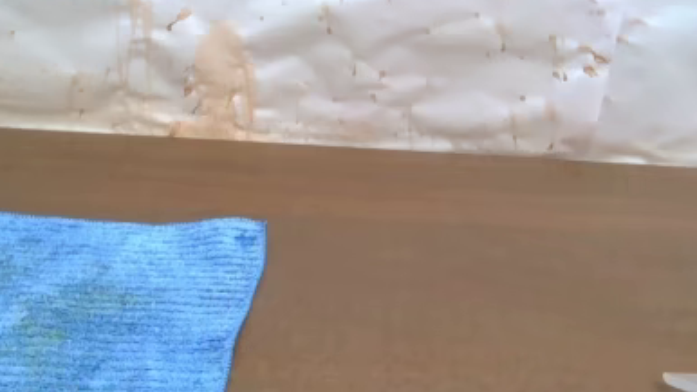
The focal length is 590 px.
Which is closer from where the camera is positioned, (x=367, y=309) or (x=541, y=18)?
(x=367, y=309)

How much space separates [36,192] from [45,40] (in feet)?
0.568

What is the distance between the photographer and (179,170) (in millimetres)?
548

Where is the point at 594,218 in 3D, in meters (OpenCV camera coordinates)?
(0.219, 0.020, 0.516)

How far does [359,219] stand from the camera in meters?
0.488

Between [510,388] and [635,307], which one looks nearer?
[510,388]

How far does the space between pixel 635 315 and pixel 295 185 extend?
0.981 feet

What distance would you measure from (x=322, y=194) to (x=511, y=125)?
228mm

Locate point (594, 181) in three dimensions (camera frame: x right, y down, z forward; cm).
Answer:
(24.7, -1.4, 58.1)

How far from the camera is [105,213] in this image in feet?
1.548

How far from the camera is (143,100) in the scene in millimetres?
605

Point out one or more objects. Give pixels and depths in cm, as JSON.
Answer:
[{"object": "cloth", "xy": [9, 324], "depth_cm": 34.8}]

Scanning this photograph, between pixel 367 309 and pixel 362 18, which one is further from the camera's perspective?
pixel 362 18

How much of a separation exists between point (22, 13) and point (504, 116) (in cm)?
48.6

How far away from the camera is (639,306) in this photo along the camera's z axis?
406mm

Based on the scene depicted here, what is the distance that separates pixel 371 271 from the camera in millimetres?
425

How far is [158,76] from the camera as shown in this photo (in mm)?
595

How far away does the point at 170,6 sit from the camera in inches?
22.29
